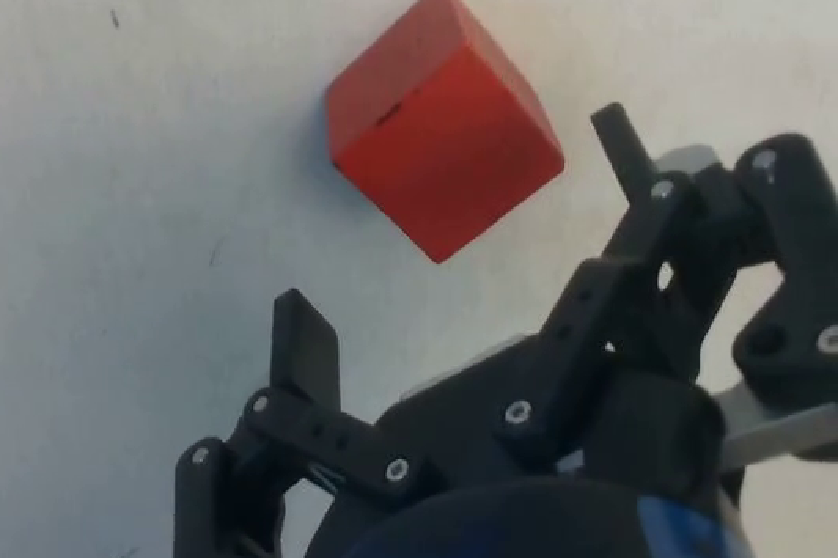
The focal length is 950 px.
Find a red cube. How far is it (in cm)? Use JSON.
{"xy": [441, 134], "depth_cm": 26.0}
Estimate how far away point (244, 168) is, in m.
0.32
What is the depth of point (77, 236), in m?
0.34
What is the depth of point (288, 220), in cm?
33.5
